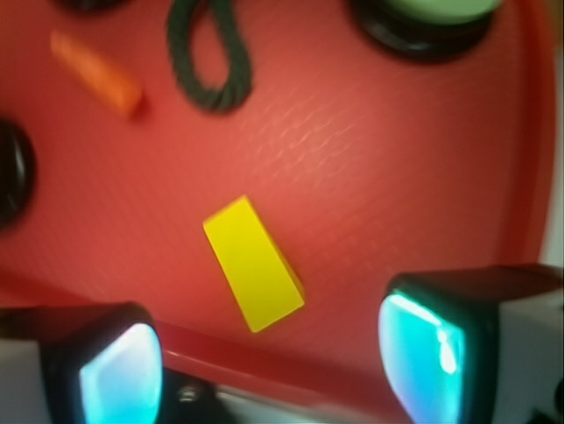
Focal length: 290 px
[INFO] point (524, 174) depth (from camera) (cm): 14.9
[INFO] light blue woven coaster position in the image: light blue woven coaster not found
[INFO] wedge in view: true
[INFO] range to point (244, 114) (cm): 16.3
